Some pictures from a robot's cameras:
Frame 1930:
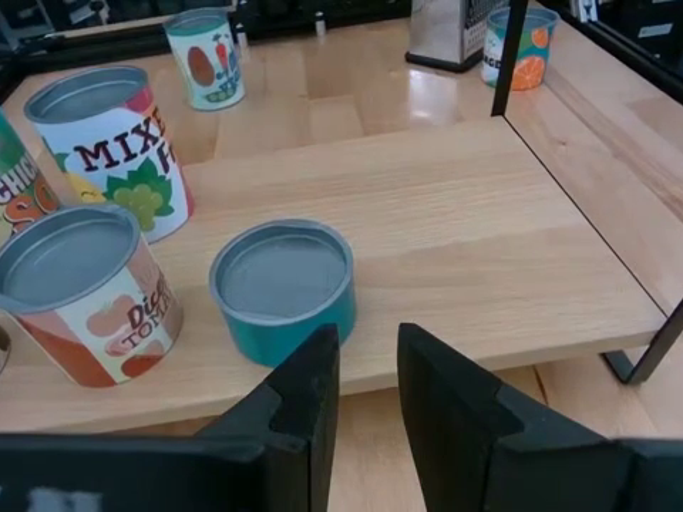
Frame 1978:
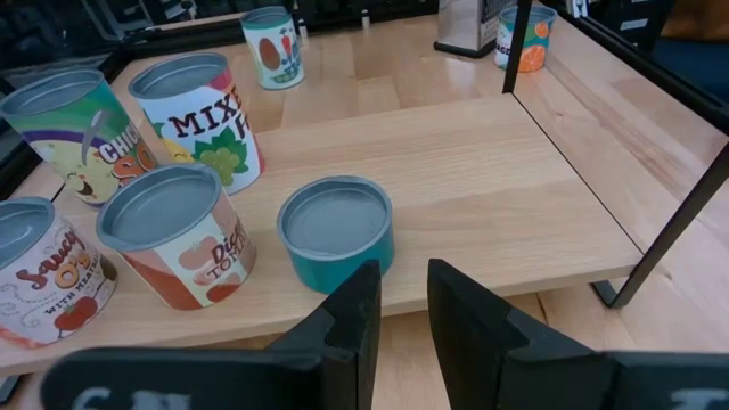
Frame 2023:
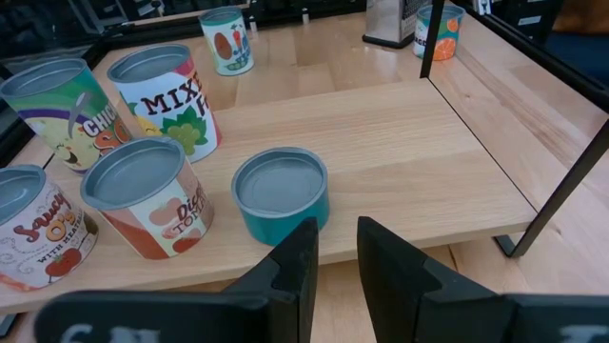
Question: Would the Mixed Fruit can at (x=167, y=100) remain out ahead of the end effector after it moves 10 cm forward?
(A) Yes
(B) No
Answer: (A)

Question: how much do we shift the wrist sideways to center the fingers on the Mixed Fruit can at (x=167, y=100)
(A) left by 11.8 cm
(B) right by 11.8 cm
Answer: (A)

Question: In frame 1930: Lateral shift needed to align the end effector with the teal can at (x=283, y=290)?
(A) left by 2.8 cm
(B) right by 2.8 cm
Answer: (A)

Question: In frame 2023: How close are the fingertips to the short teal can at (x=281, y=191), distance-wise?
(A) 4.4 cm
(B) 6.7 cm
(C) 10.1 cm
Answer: (C)

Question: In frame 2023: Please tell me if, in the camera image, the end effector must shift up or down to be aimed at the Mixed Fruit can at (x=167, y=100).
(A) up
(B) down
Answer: (A)

